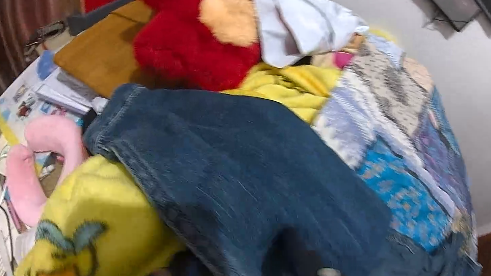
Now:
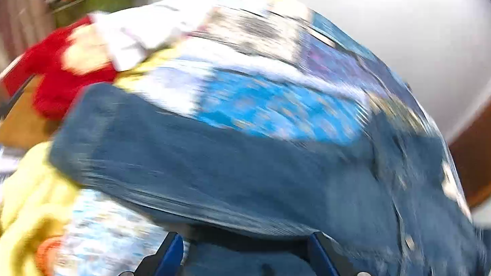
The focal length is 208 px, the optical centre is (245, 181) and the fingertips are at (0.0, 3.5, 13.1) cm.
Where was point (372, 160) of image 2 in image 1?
[438, 273]
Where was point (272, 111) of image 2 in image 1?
[397, 201]
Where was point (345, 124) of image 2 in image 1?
[434, 233]
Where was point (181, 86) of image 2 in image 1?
[350, 142]
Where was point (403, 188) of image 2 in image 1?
out of view
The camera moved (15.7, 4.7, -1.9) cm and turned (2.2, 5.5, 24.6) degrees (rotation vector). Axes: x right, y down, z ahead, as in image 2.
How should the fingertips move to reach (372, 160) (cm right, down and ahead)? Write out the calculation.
Same point in image 1: (438, 273)
Lens distortion: too large to triangulate
Depth ~ 24.9 cm
Right of the camera ~ 17.5 cm
Down from the camera ~ -2.9 cm
Offset = (right, down, depth) - fingertips = (17.5, -2.9, 24.9) - (0.0, 3.5, 13.1) = (17.5, -6.4, 11.8) cm
Between the fingers? no
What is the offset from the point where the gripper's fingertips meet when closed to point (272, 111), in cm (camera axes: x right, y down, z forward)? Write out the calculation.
Same point in image 1: (397, 201)
Lens distortion: too large to triangulate
Depth ~ 28.6 cm
Right of the camera ~ 3.9 cm
Down from the camera ~ -10.0 cm
Offset = (right, down, depth) - fingertips = (3.9, -10.0, 28.6) - (0.0, 3.5, 13.1) = (3.9, -13.5, 15.5) cm
Between the fingers? no
